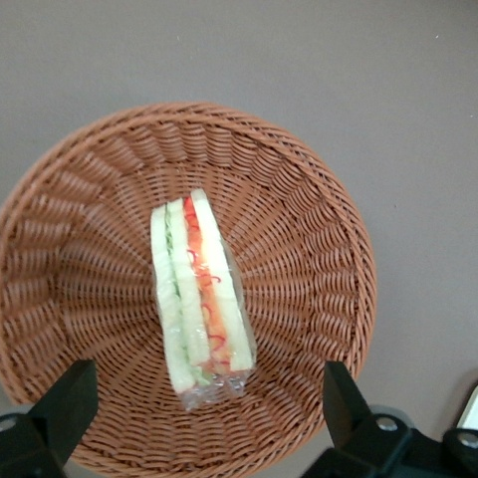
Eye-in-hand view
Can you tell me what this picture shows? A wrapped sandwich with white bread and red and green fillings lies in a round brown woven basket on a grey surface, with black gripper fingers at the bottom edge.
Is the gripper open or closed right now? It's open.
Give the fingertip-relative position of the round woven basket at (x=320, y=208), gripper frame. 7.5 cm to the right, then 5.6 cm up, then 15.3 cm forward
